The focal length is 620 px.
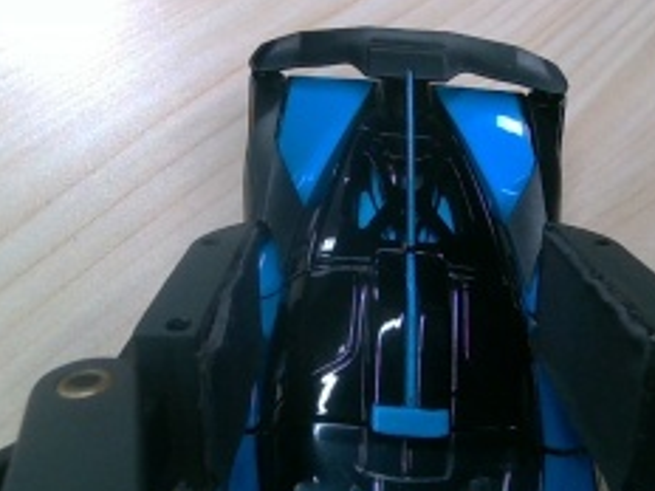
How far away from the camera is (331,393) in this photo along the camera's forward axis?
87 mm

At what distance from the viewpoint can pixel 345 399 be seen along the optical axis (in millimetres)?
87

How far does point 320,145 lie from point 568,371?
5.7 centimetres

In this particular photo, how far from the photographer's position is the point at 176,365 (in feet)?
0.23

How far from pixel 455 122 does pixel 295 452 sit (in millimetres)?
67

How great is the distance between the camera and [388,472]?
0.272 feet

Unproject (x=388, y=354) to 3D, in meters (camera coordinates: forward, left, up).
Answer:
(0.089, -0.009, -0.016)

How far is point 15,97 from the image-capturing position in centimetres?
16.7

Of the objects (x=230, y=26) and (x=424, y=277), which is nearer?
(x=424, y=277)

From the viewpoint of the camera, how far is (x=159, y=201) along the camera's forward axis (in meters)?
0.15

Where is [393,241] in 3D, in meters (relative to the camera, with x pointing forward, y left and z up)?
(0.097, -0.011, 0.001)

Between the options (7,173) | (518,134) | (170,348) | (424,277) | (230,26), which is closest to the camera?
(170,348)

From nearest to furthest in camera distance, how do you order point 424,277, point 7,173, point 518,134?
point 424,277 < point 518,134 < point 7,173

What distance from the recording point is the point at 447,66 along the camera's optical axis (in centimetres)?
12.4

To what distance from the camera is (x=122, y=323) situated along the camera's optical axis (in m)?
0.13

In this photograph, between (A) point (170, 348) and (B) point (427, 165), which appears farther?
(B) point (427, 165)

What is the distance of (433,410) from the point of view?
0.281 feet

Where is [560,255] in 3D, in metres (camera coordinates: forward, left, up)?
(0.086, -0.033, -0.001)

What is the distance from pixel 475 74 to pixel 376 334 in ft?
0.21

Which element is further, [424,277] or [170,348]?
[424,277]

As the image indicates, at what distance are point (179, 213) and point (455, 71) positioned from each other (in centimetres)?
7.3

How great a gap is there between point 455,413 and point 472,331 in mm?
13

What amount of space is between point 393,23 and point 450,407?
5.44 inches
